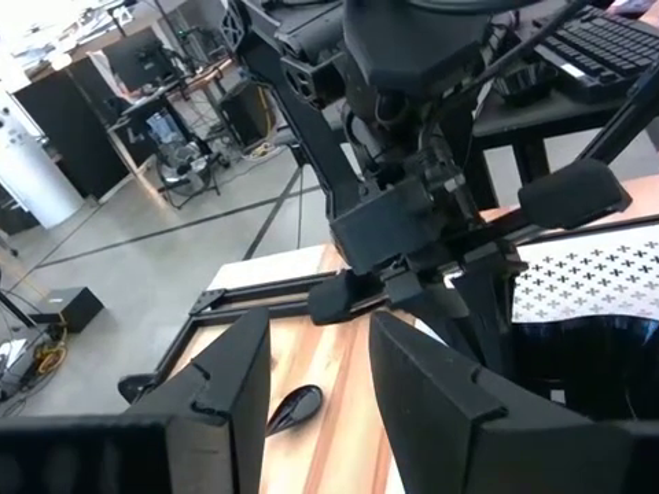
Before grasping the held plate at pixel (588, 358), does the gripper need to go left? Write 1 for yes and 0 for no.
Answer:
0
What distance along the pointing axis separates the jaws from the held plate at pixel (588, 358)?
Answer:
11.7 cm
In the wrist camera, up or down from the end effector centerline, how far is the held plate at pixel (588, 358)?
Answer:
down 8.7 cm
